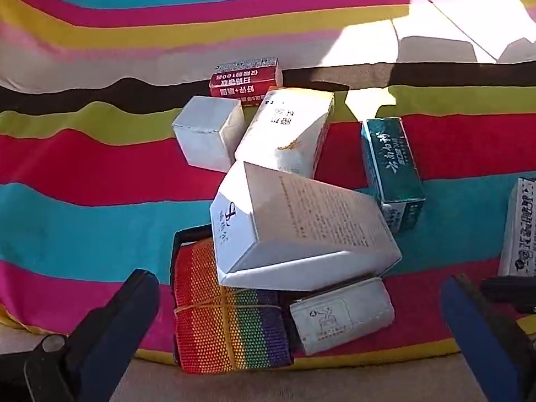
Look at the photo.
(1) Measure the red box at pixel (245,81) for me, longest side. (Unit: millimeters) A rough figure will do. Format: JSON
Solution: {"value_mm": 60}
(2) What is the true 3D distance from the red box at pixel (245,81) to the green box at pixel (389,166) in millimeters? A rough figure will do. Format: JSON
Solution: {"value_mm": 142}
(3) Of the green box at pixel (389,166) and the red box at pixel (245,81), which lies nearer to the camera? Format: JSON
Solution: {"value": "green box"}
